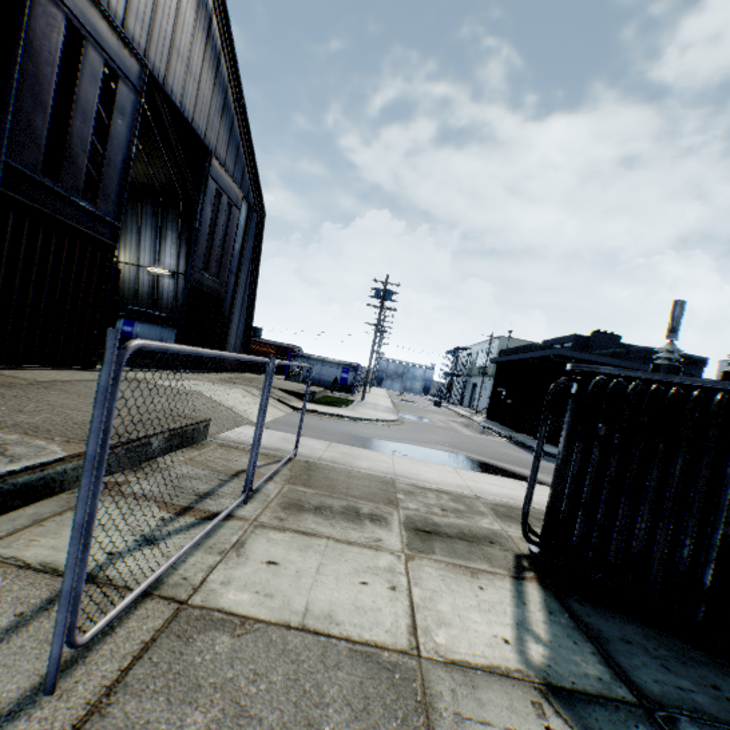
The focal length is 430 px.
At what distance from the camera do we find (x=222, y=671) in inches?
113

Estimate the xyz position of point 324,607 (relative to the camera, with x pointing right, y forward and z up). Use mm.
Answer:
(-385, 3924, -2308)

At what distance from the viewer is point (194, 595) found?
3708 mm

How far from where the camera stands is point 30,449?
5.22 meters

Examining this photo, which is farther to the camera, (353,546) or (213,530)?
(353,546)

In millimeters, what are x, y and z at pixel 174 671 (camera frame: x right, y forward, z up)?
(-1300, 2796, -2104)

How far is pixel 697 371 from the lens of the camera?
1035 inches

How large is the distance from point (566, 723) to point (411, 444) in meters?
13.9

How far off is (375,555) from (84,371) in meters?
13.0

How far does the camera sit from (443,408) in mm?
52028

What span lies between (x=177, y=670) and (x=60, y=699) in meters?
0.66

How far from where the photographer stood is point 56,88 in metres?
11.5

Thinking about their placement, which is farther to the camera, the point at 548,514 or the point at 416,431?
the point at 416,431

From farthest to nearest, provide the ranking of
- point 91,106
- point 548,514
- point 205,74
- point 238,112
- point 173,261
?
point 173,261 → point 238,112 → point 205,74 → point 91,106 → point 548,514

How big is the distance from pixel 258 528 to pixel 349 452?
20.9 ft

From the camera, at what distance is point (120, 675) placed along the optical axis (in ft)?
8.78

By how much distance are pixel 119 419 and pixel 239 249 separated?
812 inches

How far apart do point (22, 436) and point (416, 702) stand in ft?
19.4

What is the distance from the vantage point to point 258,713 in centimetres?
260

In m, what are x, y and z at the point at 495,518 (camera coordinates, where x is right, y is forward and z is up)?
(2.50, 8.10, -2.97)

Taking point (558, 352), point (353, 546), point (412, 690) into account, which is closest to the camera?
point (412, 690)

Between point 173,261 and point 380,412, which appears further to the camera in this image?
point 173,261

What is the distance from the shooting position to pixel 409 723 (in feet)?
9.02
